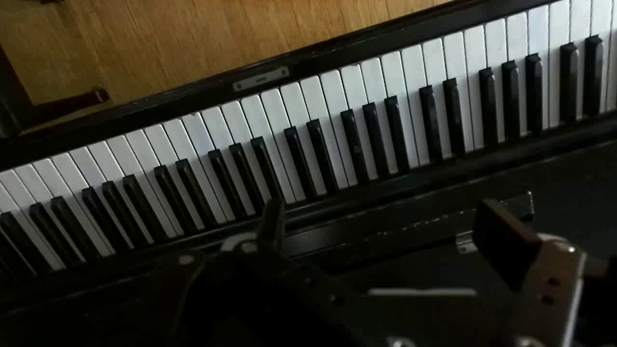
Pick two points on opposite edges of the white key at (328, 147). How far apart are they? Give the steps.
Actual size ≈ 14.4 cm
Opposite edges: (308, 78), (341, 189)
Size in pixels = √((341 - 308)² + (189 - 78)²) = 116 px
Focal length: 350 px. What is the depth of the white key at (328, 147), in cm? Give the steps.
Depth = focal length × actual size / size in pixels = 350 × 14.4 / 116 = 43.4 cm
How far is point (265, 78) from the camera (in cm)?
41.4
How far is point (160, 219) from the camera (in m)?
0.46
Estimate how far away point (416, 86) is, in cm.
40.7
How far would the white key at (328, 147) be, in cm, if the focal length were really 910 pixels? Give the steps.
Depth = focal length × actual size / size in pixels = 910 × 14.4 / 116 = 113.0 cm
